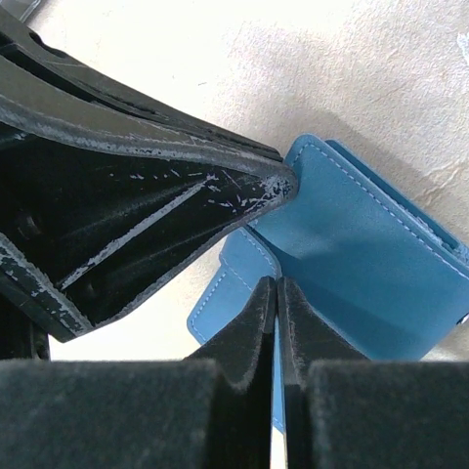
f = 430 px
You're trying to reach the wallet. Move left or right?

I'm going with right.

